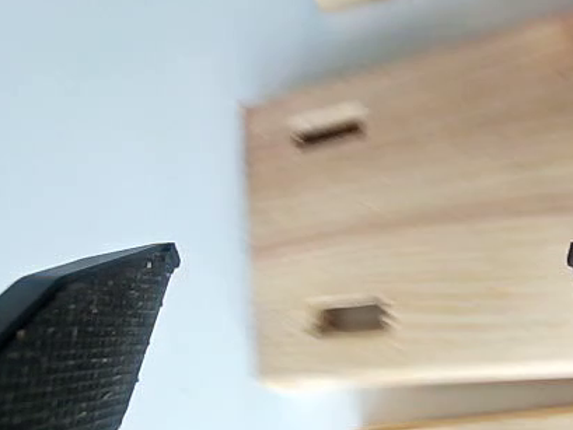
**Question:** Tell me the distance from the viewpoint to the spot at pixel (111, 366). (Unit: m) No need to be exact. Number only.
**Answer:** 0.08

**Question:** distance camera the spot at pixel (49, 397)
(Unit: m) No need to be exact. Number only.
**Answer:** 0.07

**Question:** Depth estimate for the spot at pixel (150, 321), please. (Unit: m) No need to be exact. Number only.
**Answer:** 0.09

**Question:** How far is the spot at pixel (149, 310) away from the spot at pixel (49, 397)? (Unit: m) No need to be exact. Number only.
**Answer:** 0.03

